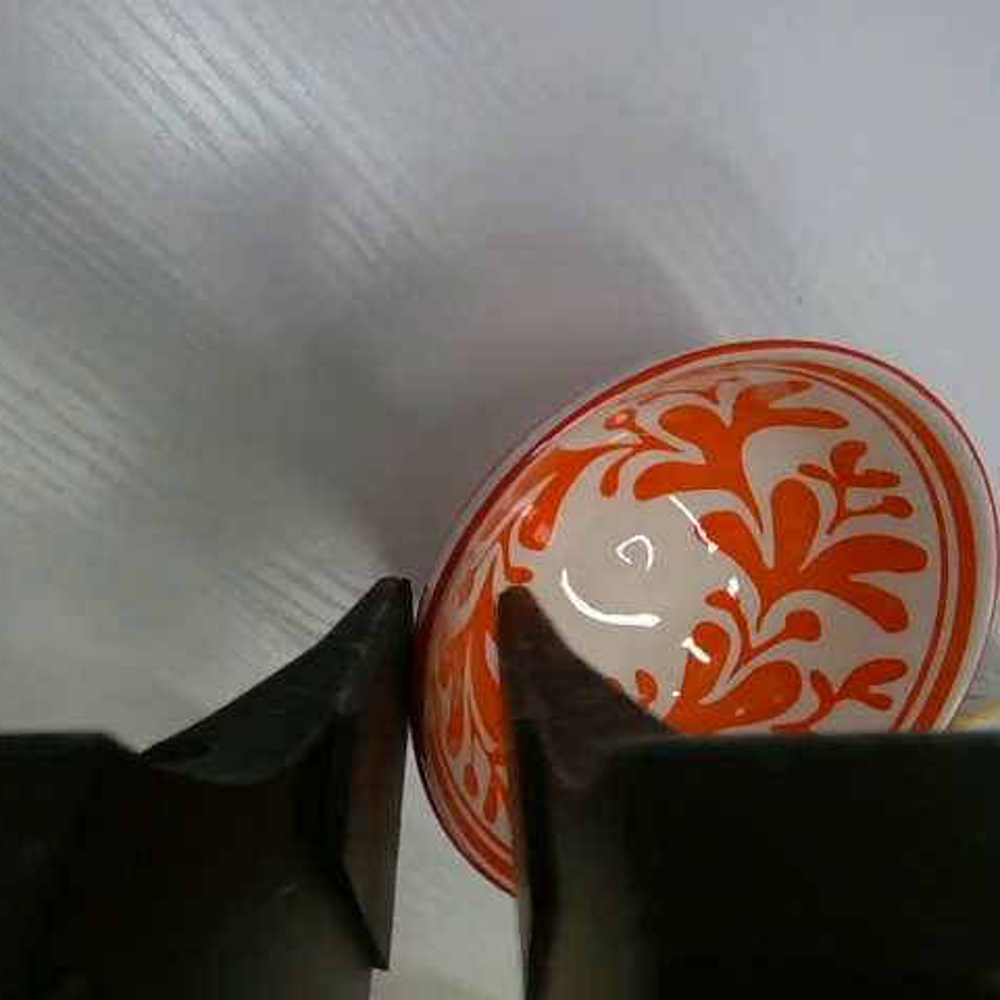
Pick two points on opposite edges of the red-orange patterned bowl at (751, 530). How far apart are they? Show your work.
Physical size ≈ 10.8 cm
Edge pixels: (419, 686), (984, 477)
Apparent size = sqrt((984 - 419)^2 + (686 - 477)^2) = 602 px
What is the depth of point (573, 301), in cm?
17.3
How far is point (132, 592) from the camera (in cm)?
16.7
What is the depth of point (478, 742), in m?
0.148
